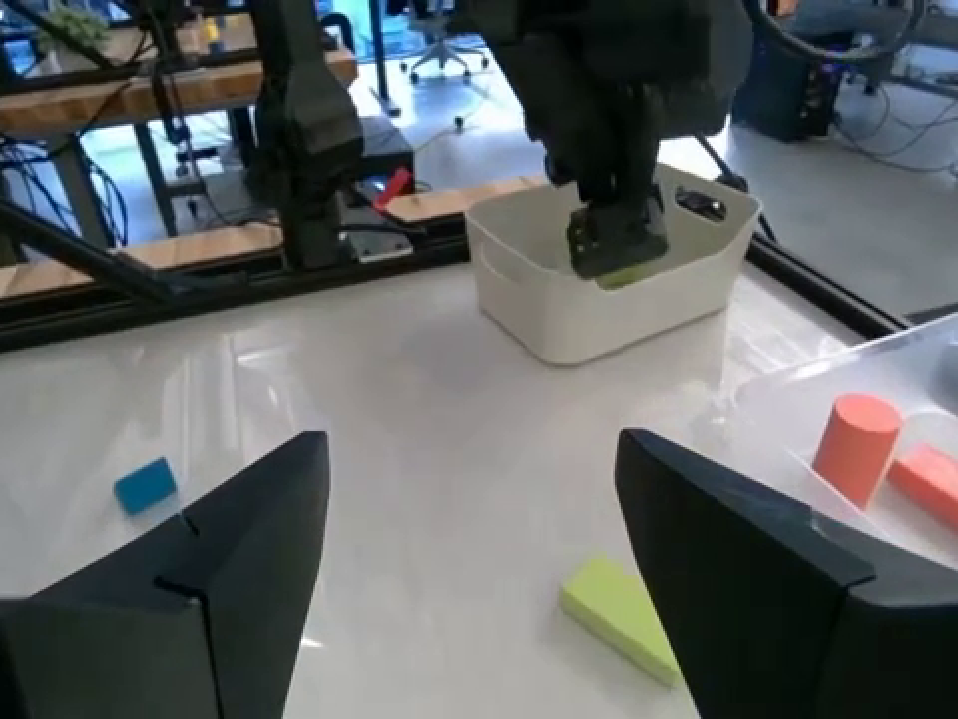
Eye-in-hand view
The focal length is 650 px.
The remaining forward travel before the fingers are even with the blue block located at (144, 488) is 22.9 centimeters.
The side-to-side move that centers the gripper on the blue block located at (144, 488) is 17.5 centimeters to the left.
